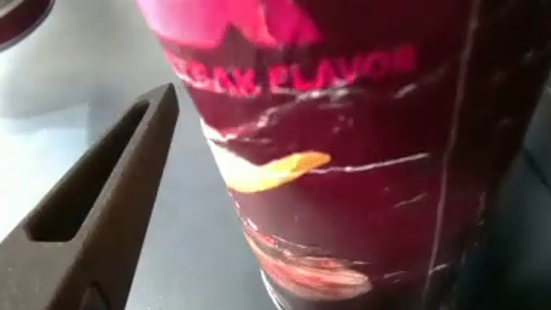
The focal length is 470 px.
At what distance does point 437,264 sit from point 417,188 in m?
0.03

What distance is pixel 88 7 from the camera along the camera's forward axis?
0.28m

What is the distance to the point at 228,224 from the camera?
0.18 metres

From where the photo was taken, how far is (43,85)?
0.24 metres

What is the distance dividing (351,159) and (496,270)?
10.2cm

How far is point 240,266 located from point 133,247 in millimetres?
70

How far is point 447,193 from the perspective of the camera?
3.01 inches

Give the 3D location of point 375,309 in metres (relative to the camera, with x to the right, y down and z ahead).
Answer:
(0.023, 0.035, 0.109)

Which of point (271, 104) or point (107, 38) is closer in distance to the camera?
point (271, 104)

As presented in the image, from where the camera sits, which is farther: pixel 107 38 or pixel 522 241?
pixel 107 38

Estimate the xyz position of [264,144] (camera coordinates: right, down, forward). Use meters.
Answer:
(-0.001, -0.002, 0.069)

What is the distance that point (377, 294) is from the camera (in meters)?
0.10

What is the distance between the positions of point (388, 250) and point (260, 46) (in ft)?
0.17

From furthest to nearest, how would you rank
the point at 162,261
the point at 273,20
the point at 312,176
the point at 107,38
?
1. the point at 107,38
2. the point at 162,261
3. the point at 312,176
4. the point at 273,20

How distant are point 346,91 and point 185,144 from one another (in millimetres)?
155

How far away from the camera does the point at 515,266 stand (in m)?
0.14

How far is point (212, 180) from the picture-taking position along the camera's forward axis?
0.19 m

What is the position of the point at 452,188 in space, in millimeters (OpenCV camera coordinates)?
(29, 5, 75)

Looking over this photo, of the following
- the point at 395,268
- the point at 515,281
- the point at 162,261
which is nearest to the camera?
the point at 395,268

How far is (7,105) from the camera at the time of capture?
0.24m

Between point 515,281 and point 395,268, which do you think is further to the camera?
point 515,281

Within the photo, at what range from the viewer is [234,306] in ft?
0.52

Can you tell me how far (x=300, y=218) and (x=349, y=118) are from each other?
0.03 metres
